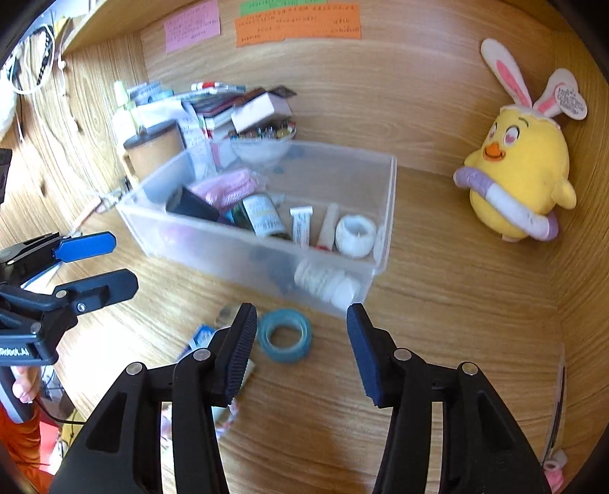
Q1. I want to know how far the white roll located at <356, 234> is from the camera. Give it in inches.
A1. 9 inches from the camera.

Q2. what is distance between the white roll located at <356, 234> and the white tube located at <300, 227>
Give it in inches.
A2. Close to 2 inches.

Q3. Any idea how far the dark green jar located at <261, 216> is from the desk located at <437, 304> (inches)?
A3. Around 7 inches, point to point.

Q4. Estimate how far from the lens the white tube located at <300, 227> is. Give it in inches.
A4. Estimated at 9 inches.

